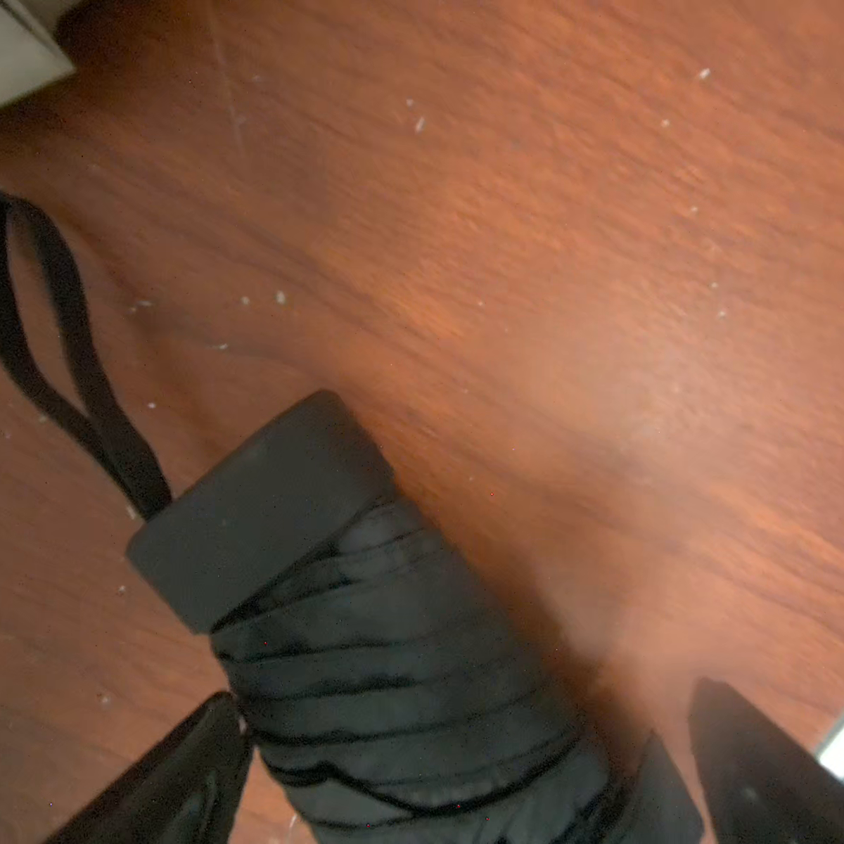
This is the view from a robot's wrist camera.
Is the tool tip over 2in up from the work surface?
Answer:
no
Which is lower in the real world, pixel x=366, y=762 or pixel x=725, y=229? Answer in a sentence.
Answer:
It's pixel x=725, y=229.
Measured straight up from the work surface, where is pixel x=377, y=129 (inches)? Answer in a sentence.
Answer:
It's 0.0in up.
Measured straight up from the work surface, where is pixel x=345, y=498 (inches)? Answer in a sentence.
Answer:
Its height is 0.8in.
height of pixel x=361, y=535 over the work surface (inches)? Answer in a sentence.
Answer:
Its height is 0.8in.
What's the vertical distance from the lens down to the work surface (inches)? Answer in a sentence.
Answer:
The camera is at 4.3in.
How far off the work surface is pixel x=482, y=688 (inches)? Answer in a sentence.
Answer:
Its height is 1.0in.
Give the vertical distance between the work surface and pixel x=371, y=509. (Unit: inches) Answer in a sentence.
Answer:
Its height is 0.7in.
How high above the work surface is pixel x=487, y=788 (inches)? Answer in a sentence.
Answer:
Its height is 1.3in.
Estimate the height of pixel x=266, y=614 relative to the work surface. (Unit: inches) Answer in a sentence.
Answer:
It's 1.0in up.
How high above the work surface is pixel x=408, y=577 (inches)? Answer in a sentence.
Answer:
Its height is 0.8in.
